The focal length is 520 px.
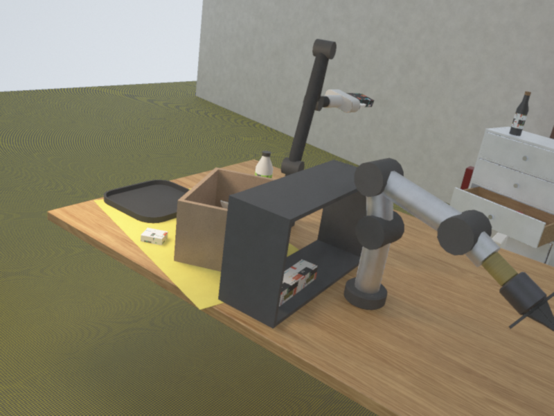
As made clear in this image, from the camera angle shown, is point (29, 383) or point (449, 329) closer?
point (449, 329)

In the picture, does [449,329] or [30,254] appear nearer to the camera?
[449,329]

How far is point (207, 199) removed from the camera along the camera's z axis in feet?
4.89

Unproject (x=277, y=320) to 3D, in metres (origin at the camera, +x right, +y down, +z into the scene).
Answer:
(0.001, 0.248, 1.140)

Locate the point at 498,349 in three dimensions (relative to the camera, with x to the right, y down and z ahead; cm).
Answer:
(50.1, 32.0, 117.1)

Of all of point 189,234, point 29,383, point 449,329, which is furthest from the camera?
point 29,383

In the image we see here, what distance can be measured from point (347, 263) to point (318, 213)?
371 millimetres

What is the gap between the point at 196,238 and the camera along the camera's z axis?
51.40 inches

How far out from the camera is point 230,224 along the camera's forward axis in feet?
3.69

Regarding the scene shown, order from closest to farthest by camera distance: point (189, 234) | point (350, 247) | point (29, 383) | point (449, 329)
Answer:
point (449, 329)
point (189, 234)
point (350, 247)
point (29, 383)

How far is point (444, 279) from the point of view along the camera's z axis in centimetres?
145.7

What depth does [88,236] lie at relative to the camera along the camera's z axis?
141.7 cm

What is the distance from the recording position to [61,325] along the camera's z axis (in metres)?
2.00

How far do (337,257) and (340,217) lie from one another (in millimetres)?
117

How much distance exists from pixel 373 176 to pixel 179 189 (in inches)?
33.32

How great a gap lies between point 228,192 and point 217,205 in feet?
0.19

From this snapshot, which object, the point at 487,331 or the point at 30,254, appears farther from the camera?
the point at 30,254

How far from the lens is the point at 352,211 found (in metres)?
1.47

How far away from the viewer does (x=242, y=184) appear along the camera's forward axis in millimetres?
1543

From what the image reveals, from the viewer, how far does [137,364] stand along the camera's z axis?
185.5cm

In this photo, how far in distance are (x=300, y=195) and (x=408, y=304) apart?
1.351 feet

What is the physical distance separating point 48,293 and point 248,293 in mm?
1382

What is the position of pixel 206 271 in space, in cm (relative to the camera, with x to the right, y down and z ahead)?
(-17.9, 16.1, 131.7)
